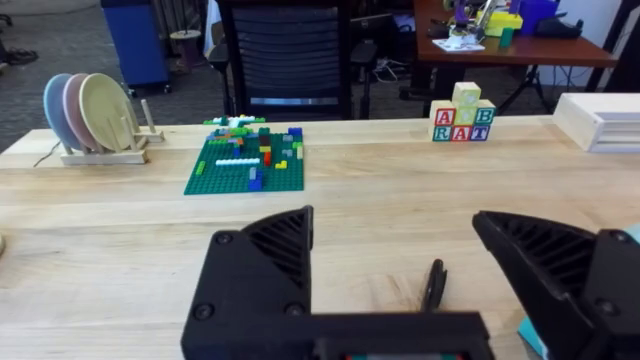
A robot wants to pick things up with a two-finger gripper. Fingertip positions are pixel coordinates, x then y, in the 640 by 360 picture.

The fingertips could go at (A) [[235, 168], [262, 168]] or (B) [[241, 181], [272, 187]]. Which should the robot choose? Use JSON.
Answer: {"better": "B", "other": "misses"}

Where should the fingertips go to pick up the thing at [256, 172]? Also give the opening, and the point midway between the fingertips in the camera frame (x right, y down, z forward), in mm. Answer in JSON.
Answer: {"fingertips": [[244, 181], [271, 184]], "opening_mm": 38, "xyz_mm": [-82, -1, 503]}

